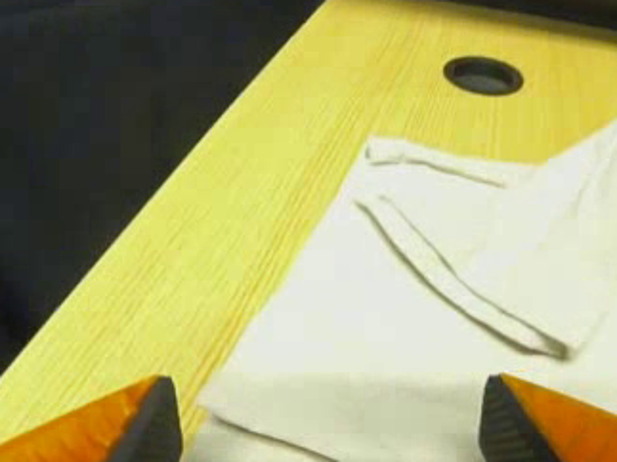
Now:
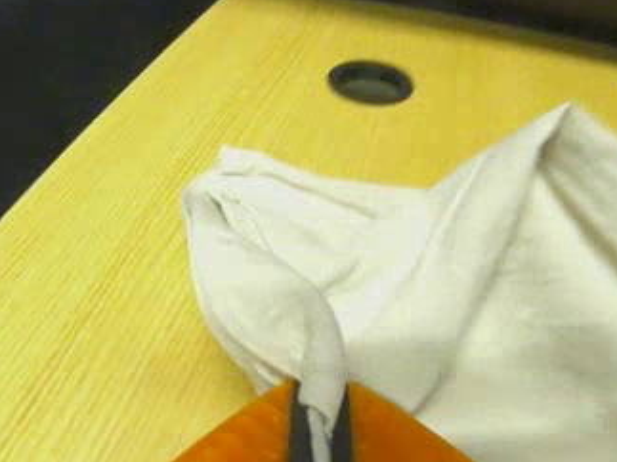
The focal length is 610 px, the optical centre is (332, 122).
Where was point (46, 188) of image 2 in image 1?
[194, 169]
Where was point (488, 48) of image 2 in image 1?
[582, 47]
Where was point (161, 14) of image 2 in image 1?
[270, 15]
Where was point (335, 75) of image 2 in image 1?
[448, 70]
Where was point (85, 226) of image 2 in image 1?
[240, 202]
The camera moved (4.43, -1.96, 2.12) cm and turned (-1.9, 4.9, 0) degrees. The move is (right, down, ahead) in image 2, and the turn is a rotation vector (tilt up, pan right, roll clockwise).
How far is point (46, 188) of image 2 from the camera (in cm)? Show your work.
In image 1: (194, 169)
Lens distortion: too large to triangulate
Depth: about 27.3 cm
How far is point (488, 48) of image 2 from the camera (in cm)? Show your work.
In image 1: (582, 47)
Lens distortion: too large to triangulate
Depth: about 44.7 cm
